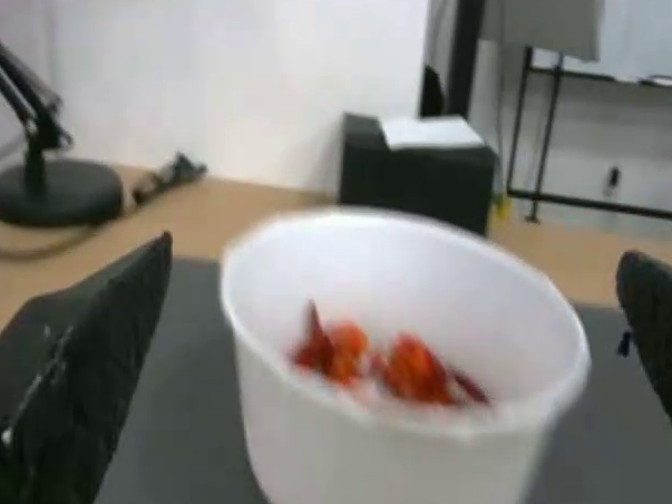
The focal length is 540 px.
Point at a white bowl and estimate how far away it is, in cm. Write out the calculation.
Location: (393, 491)
Opposite edges: (222, 304), (537, 464)
Size in pixels = √((537 - 222)² + (464 - 304)²) = 353 px
Real size ≈ 19.7 cm
Depth = focal length × real size / size in pixels = 540 × 19.7 / 353 = 30.1 cm
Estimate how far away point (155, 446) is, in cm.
36.7
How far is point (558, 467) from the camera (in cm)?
40.6
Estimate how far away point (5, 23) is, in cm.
72.4
